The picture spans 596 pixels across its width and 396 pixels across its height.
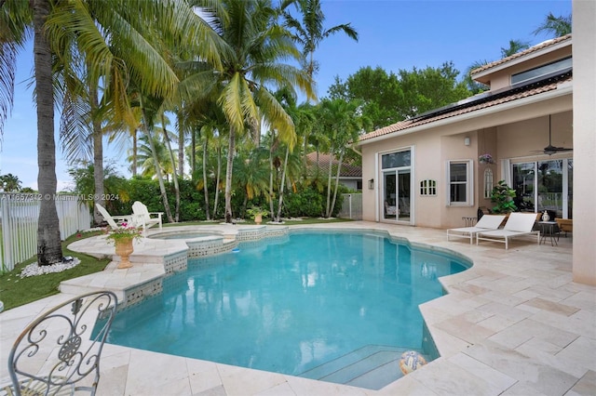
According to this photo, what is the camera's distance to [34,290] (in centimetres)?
504

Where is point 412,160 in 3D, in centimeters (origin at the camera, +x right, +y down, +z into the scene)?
(543, -179, 1389)

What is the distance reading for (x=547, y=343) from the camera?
3.25 meters

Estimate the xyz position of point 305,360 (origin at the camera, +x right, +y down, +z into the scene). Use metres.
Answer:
(0.10, 2.09, 3.75)

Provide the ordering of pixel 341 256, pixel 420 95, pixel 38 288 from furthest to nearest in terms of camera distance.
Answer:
pixel 420 95, pixel 341 256, pixel 38 288

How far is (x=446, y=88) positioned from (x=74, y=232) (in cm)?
2780

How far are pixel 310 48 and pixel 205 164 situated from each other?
1042 centimetres

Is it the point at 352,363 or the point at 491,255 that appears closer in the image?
the point at 352,363

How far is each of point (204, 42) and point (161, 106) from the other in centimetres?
537

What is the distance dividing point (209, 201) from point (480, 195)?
13.4 m

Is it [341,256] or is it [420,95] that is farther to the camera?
[420,95]

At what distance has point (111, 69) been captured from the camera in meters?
6.50

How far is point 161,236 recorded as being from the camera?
11219 millimetres

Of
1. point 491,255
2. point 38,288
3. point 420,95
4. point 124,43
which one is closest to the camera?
point 38,288

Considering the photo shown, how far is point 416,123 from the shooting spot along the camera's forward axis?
44.4 ft

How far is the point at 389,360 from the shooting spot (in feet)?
12.1

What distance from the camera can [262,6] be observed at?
41.0 ft

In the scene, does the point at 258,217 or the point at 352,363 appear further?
the point at 258,217

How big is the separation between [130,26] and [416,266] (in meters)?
9.17

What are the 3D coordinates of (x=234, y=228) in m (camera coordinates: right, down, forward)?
(-2.76, 1.31, 12.62)

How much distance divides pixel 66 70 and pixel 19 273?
14.9 feet

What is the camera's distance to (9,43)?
7.05 meters

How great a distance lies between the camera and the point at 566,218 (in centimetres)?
1067
